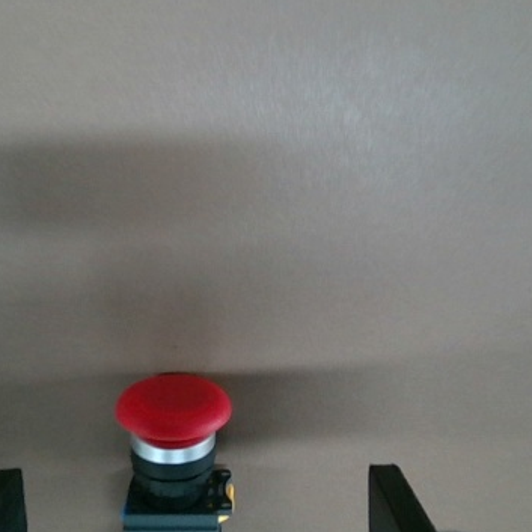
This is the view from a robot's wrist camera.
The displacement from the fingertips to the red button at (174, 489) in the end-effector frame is 0.4 inches left, 0.7 inches down and 1.0 inches forward.
